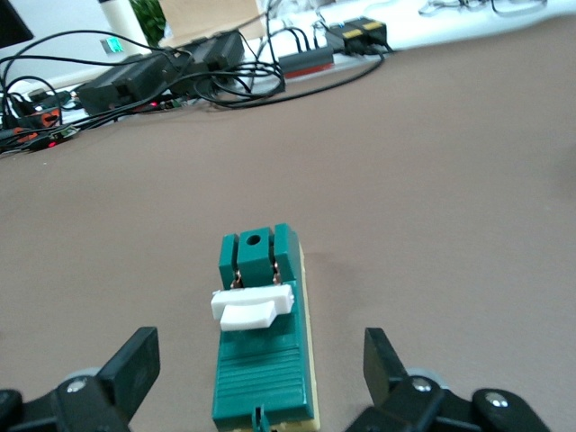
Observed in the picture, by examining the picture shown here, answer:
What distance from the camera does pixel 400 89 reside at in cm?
45.0

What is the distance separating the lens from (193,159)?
0.427m

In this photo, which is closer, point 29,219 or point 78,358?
point 78,358

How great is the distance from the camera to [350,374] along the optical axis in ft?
0.594

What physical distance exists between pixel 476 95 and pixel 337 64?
275mm

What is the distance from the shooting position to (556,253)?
20.9 centimetres

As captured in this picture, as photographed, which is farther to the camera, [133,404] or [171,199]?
[171,199]

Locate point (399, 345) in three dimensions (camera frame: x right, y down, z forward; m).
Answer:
(0.059, 0.067, 0.187)

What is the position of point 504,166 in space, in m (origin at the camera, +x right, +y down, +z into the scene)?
(0.175, -0.044, 0.283)

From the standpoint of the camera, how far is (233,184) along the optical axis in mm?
359

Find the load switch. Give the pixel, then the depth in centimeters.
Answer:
(263, 341), 17.3 centimeters

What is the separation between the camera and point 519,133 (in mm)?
313

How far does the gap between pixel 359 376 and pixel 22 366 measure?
227mm

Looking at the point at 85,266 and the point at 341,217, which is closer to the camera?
the point at 341,217

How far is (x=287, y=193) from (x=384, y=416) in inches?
9.88

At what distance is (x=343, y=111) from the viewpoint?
1.439 ft

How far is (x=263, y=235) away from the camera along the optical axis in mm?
209

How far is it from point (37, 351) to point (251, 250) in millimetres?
179
